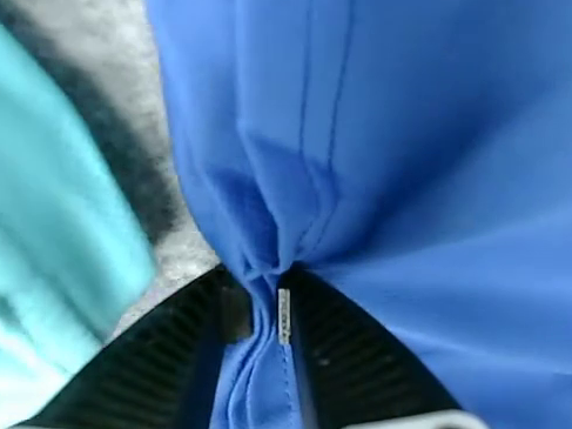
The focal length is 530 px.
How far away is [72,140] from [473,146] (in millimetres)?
77

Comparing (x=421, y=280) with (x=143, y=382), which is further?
(x=421, y=280)

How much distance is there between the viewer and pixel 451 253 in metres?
0.124

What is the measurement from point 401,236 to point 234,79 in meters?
0.053

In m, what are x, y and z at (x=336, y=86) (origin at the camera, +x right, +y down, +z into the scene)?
(0.009, -0.023, 0.096)

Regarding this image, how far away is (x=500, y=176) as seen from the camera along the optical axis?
11.1cm

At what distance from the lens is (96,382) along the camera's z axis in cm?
9.1

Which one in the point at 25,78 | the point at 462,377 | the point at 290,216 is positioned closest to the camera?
the point at 25,78

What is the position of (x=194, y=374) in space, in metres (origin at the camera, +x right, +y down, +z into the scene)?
(-0.016, 0.028, 0.095)

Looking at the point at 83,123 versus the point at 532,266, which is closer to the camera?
the point at 83,123

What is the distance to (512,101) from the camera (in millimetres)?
102

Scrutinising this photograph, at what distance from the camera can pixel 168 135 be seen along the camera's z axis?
0.106 metres

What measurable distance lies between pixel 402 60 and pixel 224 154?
0.037m

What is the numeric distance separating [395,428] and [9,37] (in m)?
0.085

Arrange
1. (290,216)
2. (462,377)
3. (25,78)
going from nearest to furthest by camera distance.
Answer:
(25,78) → (290,216) → (462,377)

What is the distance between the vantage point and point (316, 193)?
0.110 m

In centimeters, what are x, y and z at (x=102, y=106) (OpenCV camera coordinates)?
(-3.5, -2.1, 10.2)

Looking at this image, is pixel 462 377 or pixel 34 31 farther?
pixel 462 377

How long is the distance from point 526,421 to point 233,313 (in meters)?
0.099

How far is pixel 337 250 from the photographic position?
12.3 cm

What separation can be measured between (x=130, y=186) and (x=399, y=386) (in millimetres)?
67

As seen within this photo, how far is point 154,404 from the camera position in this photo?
8.7cm

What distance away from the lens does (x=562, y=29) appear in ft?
0.305
